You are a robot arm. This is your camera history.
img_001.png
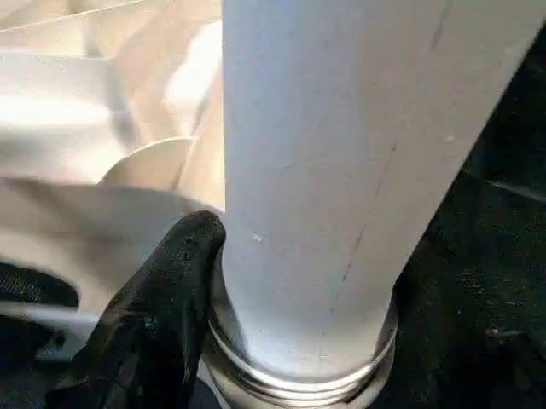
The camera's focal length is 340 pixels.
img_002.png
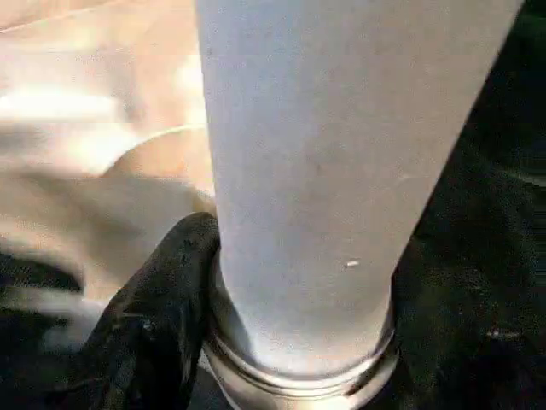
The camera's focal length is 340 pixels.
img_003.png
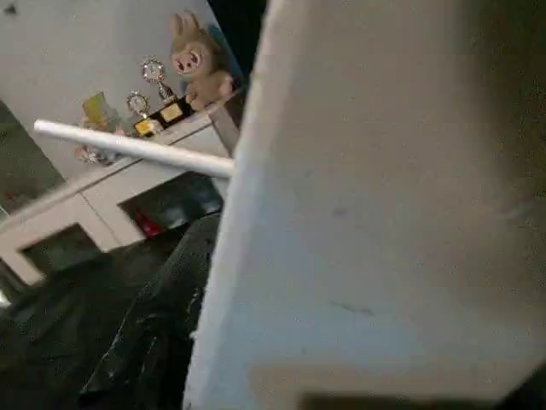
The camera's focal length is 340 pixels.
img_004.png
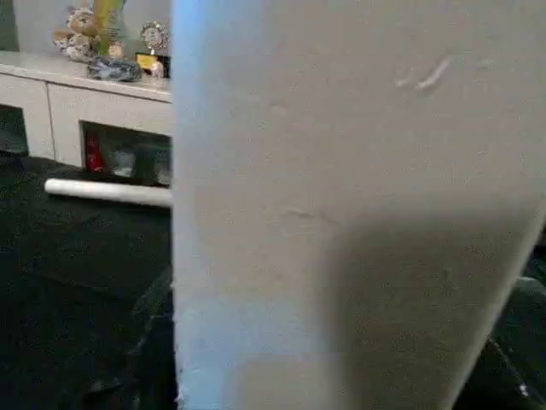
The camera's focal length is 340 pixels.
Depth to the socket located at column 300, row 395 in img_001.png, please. About 0.082 m
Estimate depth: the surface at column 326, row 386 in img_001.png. About 0.082 m
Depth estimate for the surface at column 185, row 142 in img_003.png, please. About 0.607 m
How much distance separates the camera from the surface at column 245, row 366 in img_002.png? About 0.084 m
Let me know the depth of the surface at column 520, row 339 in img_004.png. About 0.324 m
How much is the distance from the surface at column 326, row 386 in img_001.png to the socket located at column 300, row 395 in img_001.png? About 0.007 m
